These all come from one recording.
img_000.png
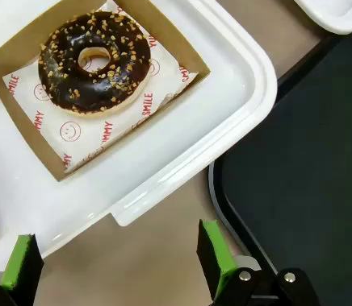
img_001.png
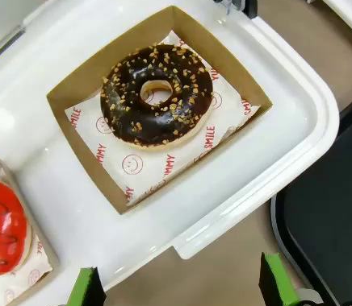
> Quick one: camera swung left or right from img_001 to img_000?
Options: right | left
right
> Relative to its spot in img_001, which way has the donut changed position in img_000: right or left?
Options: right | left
left
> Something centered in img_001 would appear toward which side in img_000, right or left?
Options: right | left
left
